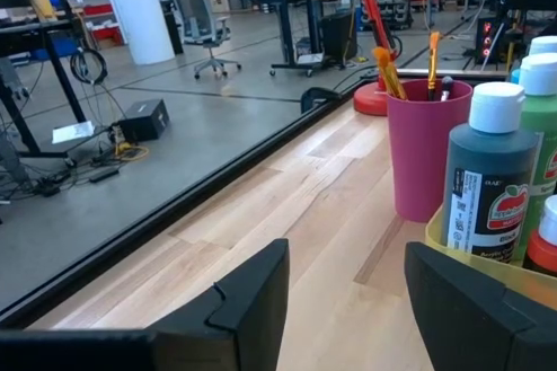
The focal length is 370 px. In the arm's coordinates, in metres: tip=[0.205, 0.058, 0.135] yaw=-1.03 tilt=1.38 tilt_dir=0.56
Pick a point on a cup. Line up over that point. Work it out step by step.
Cup: pixel (430, 143)
Spot straight below the gripper: below the image
Error right in the image: about 0.083 m
Error up in the image: about 0.215 m
Image right, in the arm's axes = (cos(yaw), sin(yaw)) = (cos(-1.03), sin(-1.03)) = (0.515, -0.857)
Image up, in the arm's axes = (-sin(yaw), cos(yaw)) = (0.857, 0.515)
Move = error right * image right + error up * image up = 0.083 * (0.515, -0.857) + 0.215 * (0.857, 0.515) = (0.227, 0.040) m
Goal = tip + move = (0.205, 0.058) + (0.227, 0.040) = (0.432, 0.098) m
Length of the move = sqrt(0.227^2 + 0.040^2) = 0.230 m
Lined up before the move (within 0.02 m)? 0.230 >= 0.02, so no
